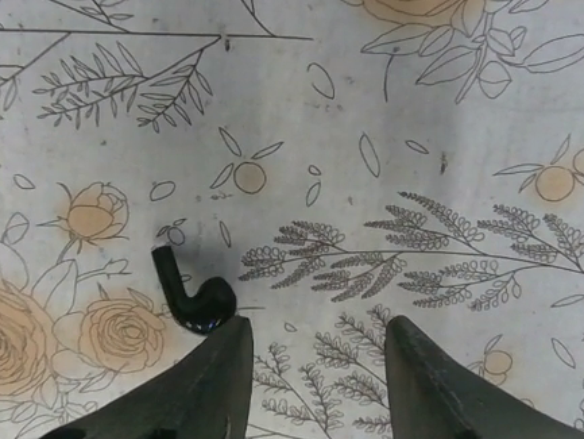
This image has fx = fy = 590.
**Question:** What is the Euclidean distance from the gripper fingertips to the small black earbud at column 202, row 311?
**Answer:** 0.044 metres

